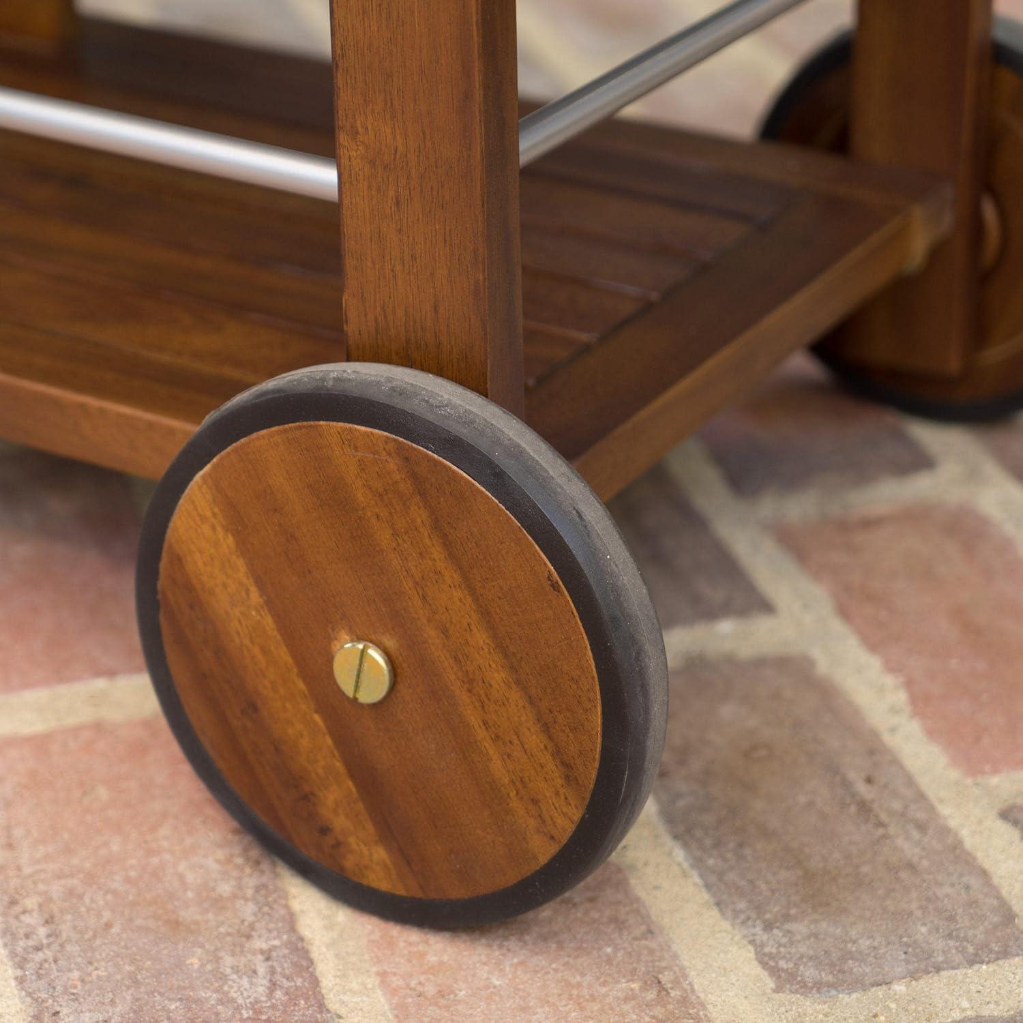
For the wooden slat at (x=716, y=337) and the wooden wheel at (x=421, y=609), whose distance to the camera is larger?
The wooden slat
Distance of point (x=22, y=849) from camera < 500 mm?
No
I'd like the distance from the camera to the brass screw.
871 mm
Give me the range from the camera to the brick paver at (x=681, y=556).
1131 mm
How much distance separates the camera from point (x=273, y=620)?
884 mm
Which is closer to where the photo was taken from, point (x=177, y=68) or point (x=42, y=249)?
Point (x=42, y=249)
